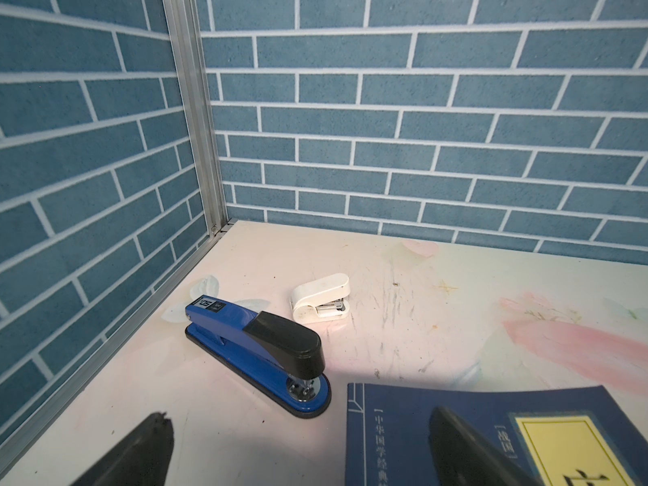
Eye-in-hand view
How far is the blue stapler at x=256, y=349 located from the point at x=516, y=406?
16.7 centimetres
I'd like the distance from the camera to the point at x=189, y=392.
21.4 centimetres
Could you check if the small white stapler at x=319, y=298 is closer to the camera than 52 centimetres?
Yes
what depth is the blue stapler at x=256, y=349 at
20.9 centimetres
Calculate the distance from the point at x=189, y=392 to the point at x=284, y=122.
38.4 centimetres
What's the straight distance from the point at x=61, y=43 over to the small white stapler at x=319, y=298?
33.0 centimetres
